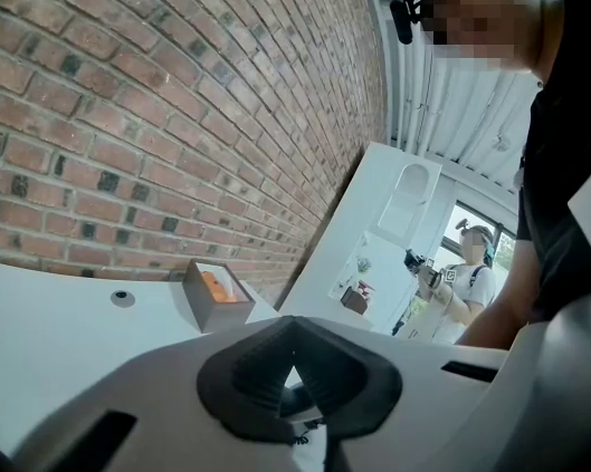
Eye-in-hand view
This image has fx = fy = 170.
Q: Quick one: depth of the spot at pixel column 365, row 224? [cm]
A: 110.3cm
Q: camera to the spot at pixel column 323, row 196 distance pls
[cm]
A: 108.3cm
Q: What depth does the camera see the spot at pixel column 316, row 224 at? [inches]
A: 47.5in
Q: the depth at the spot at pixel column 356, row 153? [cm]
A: 121.6cm
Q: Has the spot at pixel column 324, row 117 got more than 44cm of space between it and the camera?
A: yes
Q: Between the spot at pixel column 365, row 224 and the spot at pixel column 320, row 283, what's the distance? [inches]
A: 20.5in
